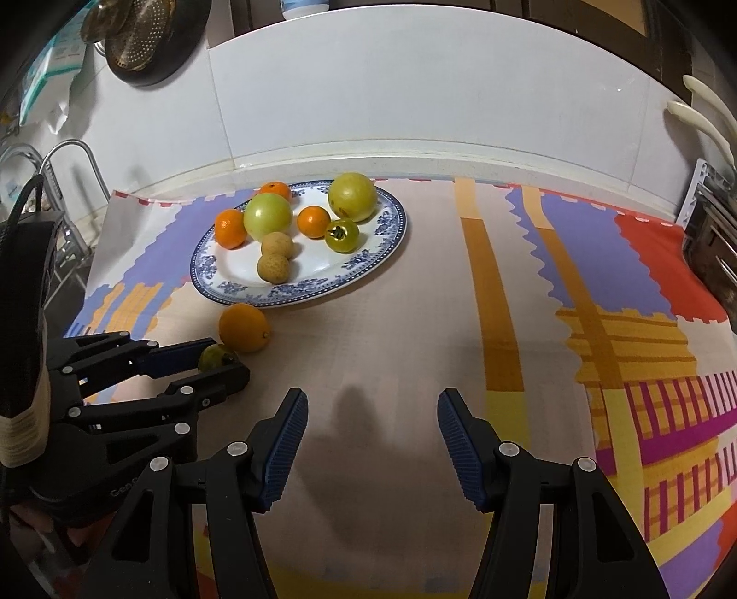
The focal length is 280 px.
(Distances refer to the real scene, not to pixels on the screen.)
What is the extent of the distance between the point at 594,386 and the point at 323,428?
0.174 m

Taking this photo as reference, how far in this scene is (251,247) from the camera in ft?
0.855

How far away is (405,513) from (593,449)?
0.116 metres

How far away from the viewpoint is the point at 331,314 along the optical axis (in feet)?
0.650

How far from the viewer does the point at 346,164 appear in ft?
1.047

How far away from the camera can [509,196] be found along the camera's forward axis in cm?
29.6

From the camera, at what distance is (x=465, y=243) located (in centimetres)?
24.5

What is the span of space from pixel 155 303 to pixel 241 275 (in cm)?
10.7

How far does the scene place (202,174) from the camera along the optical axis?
1.148 feet

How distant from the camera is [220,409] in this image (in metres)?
0.152

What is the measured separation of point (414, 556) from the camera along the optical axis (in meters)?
0.096

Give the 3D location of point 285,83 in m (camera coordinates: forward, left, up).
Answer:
(0.248, 0.107, 0.286)

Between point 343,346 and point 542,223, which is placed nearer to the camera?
point 343,346

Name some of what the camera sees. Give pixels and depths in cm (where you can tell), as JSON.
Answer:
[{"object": "tap", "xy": [94, 163]}, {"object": "strainer", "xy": [137, 41]}, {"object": "orange", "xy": [243, 328], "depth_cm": 16.4}]

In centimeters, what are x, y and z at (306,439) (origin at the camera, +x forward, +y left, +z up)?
(14.0, 3.6, -6.6)

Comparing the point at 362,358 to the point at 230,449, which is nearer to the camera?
the point at 230,449

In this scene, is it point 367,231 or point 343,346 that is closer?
point 343,346

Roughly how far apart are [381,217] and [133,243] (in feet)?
1.383
